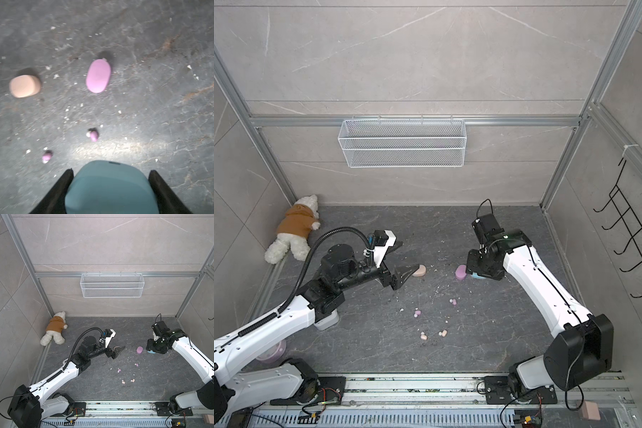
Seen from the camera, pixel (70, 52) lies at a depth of 25.4 centimeters.
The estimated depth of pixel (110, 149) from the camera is 27.3 centimeters.
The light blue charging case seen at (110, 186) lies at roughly 7.6 centimeters from the camera.
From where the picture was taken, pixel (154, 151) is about 25.5 centimeters away.
